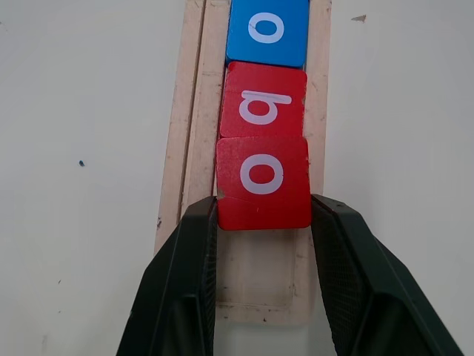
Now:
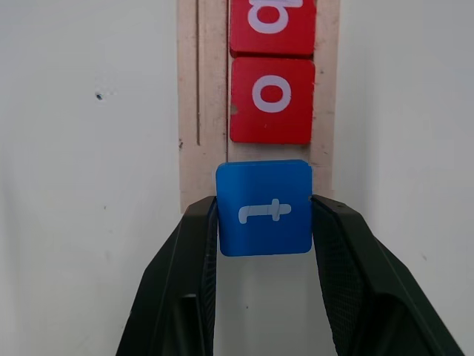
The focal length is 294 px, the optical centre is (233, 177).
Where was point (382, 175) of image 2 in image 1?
hidden
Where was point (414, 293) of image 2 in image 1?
on the gripper
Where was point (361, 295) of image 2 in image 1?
on the gripper
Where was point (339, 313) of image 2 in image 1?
on the gripper
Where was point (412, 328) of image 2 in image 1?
on the gripper
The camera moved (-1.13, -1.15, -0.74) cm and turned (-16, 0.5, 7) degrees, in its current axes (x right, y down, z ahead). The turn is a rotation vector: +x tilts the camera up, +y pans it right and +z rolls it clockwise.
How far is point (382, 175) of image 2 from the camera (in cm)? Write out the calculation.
Same point in image 1: hidden, so can't triangulate
Estimated depth ~ 14.7 cm
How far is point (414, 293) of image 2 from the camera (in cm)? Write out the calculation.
Same point in image 1: it moves with the camera, so can't triangulate
Estimated depth ~ 6.0 cm
